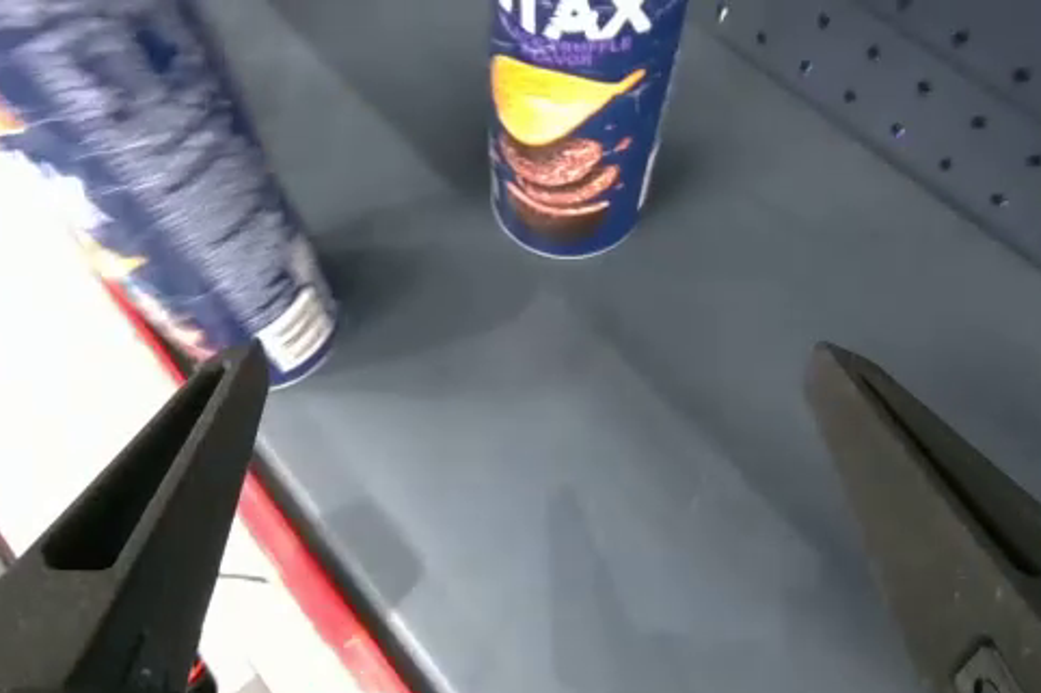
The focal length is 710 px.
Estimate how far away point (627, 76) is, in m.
0.20
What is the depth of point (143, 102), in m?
0.15
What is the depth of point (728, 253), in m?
0.28
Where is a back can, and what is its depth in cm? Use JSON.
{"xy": [573, 119], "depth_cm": 21.7}
